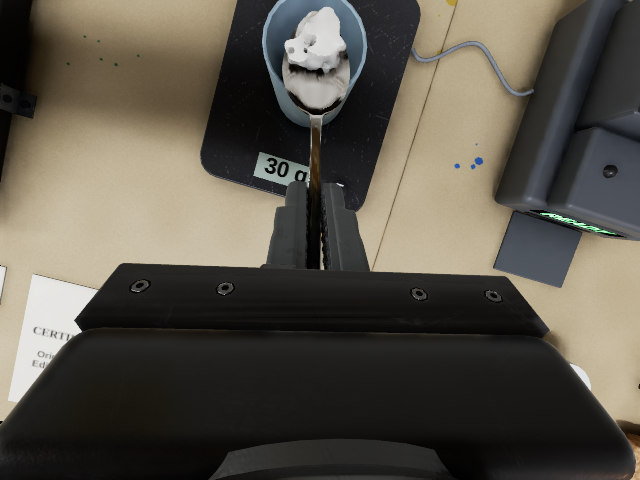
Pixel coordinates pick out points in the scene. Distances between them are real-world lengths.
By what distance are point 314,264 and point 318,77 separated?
115 mm

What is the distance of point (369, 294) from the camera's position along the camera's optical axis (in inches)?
2.87

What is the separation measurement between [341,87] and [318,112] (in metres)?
0.021

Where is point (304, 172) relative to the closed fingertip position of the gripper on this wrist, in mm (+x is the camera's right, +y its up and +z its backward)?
(-12, 43, -117)

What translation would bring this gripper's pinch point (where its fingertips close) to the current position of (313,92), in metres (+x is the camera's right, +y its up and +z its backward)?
(0.000, 0.066, -0.009)

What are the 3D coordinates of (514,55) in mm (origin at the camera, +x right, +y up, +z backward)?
(207, 197, -298)

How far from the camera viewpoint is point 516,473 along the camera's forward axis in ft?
0.151

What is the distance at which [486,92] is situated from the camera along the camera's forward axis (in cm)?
30.0

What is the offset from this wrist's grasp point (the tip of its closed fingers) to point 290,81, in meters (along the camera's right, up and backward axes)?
(-0.014, 0.069, -0.003)

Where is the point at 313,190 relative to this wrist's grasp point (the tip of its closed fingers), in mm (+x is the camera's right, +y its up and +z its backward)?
(0, 3, 5)

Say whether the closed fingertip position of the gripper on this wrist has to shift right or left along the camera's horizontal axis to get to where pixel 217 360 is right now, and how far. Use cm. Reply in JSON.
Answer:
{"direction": "left", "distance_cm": 1.7}

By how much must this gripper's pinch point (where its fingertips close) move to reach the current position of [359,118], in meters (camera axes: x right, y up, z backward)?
(0.043, 0.096, -0.115)

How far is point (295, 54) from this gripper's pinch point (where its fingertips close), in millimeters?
82

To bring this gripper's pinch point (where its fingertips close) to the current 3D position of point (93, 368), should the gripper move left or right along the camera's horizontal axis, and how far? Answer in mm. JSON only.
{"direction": "left", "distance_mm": 38}

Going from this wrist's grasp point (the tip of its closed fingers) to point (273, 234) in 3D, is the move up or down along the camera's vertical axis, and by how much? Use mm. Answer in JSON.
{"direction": "down", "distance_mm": 22}

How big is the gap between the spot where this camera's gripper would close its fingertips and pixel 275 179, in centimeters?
12.7

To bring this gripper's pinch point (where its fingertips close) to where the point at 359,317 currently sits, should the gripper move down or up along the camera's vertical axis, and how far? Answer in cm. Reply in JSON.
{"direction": "down", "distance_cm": 4.3}

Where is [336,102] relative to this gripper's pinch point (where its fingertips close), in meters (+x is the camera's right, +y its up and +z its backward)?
(0.013, 0.057, -0.003)

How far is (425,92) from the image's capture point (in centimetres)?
29.6
